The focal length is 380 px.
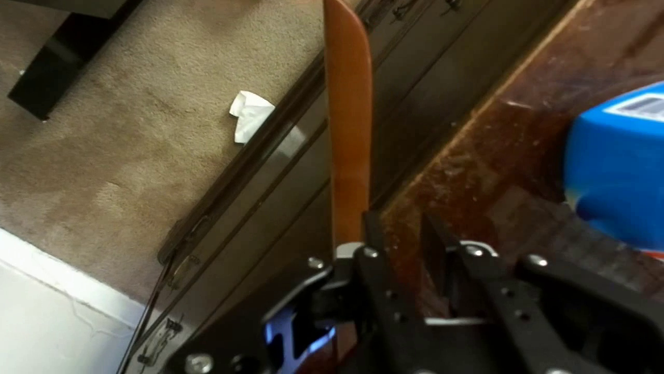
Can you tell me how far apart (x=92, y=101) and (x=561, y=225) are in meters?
1.021

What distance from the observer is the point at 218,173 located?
40.94 inches

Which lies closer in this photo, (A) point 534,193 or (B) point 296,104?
(A) point 534,193

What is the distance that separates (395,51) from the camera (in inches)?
18.66

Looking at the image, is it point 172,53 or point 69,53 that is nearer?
point 69,53

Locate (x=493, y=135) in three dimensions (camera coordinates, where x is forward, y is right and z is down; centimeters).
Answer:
(21.1, 8.8, -3.0)

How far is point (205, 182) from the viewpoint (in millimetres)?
1035

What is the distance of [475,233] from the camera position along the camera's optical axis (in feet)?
0.766

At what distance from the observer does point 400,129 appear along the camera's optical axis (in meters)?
0.294

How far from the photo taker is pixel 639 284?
28.1 centimetres

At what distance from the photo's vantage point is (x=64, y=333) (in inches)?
35.85

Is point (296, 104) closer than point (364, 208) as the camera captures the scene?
No

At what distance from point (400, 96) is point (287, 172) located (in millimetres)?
241

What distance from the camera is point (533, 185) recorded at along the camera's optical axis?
229 millimetres

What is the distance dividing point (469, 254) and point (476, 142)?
0.339ft

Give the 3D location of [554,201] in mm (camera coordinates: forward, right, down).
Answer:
(236, 136, 7)

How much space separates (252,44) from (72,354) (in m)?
0.848

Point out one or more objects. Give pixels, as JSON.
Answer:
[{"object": "hanger", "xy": [351, 130]}]
